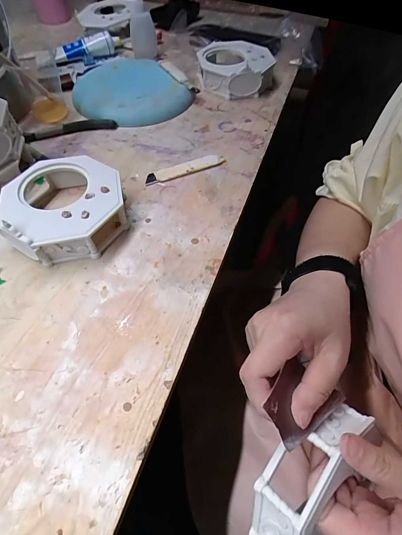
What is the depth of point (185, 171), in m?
0.363
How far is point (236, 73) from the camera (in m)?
0.439
